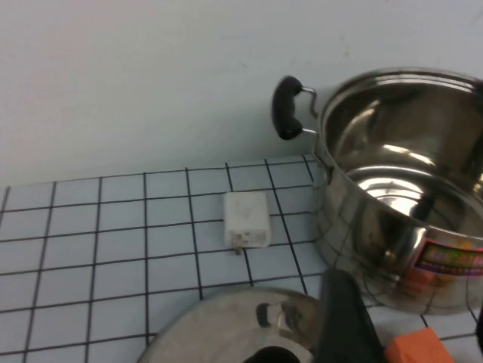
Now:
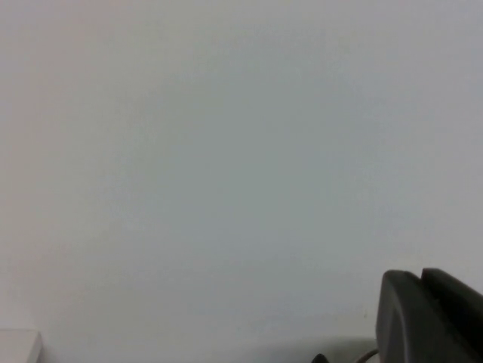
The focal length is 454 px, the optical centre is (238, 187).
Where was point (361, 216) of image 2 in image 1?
out of view
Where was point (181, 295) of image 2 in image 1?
[82, 34]
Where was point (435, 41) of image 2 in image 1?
out of view
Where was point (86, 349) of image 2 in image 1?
out of view
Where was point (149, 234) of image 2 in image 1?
out of view
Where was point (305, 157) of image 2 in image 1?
out of view
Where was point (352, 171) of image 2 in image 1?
out of view
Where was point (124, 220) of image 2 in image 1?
out of view
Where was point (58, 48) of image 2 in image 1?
out of view
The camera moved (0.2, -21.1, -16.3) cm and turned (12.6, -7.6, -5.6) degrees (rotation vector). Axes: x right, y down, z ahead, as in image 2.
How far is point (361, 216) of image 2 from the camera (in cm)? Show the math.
Match in image 1: out of view, so can't triangulate
Depth ≈ 59.5 cm
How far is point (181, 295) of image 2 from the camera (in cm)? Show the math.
Match in image 1: (82, 34)
Lens distortion: small
Without the rotation = (82, 34) rotated by (-12.6, 7.6, 5.6) degrees = (162, 132)
Shift in y = 132 - 295 = -163 px
Pixels from centre = 132 - 187 = -55 px
Depth = (focal length * move down - pixels from centre * move ahead) / shift = (454 * (-21.1) - (-55) * (-16.3)) / (-163) = (-9579.4 - 896.5) / (-163) = -10475.9 / (-163) = 64.3 cm
